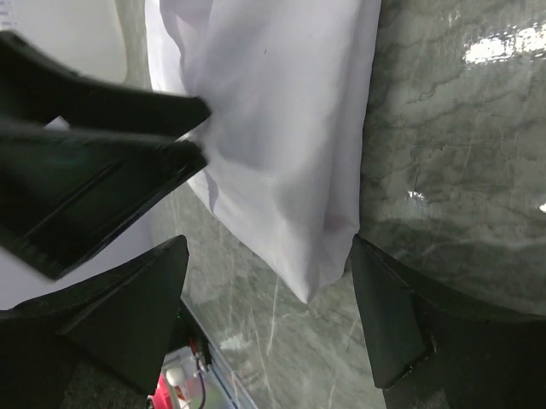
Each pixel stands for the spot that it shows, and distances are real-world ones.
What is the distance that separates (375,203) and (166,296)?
0.094 m

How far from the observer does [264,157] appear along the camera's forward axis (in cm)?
17.5

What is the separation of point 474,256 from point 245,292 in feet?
0.808

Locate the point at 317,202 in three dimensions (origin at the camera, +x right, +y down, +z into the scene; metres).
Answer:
(0.017, 0.000, 0.153)

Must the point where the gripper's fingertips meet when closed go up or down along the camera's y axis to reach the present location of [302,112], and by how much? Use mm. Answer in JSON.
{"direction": "up", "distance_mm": 58}

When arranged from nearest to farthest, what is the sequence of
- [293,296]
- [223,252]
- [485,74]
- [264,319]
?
[485,74], [293,296], [264,319], [223,252]

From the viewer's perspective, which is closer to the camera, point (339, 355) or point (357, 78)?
point (357, 78)

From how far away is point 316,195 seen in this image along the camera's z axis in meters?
0.151

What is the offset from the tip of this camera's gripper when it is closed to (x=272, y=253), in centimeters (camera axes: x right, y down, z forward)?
(0.1, 1.1, 4.7)

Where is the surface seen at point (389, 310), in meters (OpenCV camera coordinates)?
(0.031, 0.031, 0.095)

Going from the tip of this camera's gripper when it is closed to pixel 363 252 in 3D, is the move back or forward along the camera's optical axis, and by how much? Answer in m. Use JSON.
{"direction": "back", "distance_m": 0.023}

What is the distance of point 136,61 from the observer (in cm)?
48.8

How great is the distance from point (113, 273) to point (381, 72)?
11.8cm

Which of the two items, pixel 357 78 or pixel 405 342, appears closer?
pixel 405 342

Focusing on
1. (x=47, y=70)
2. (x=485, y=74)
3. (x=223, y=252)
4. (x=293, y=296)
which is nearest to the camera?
(x=485, y=74)

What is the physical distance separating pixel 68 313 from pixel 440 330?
0.074 meters

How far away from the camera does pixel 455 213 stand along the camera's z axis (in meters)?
0.117

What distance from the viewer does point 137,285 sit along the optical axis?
98 millimetres

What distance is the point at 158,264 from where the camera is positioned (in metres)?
0.113

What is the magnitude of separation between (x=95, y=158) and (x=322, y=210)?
0.333ft

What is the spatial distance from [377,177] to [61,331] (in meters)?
0.121

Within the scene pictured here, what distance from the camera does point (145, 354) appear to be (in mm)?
103

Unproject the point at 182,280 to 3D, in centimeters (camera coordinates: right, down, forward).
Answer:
(-4.1, 3.2, 13.9)

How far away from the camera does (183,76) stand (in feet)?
0.770

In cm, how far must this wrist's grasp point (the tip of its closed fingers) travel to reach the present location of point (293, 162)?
3.9

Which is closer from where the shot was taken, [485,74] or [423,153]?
[485,74]

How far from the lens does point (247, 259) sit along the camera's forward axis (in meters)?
0.298
